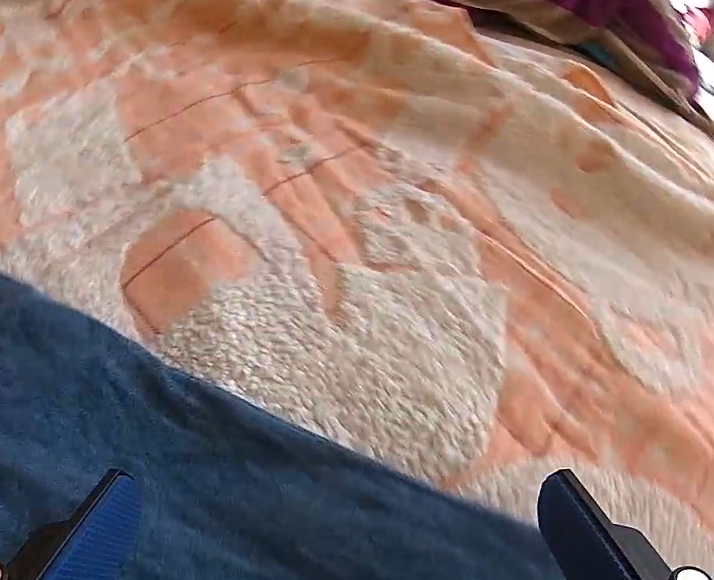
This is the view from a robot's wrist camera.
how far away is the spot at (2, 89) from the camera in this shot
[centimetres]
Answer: Estimated at 22.5 centimetres.
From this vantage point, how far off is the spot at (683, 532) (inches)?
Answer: Approximately 6.1 inches.
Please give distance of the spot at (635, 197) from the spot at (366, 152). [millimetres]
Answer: About 176 millimetres, straight-line.
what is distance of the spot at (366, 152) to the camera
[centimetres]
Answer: The spot at (366, 152) sits about 25.0 centimetres away.
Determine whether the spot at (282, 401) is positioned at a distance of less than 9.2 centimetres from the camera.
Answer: Nope.
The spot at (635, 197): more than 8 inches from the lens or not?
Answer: Yep.
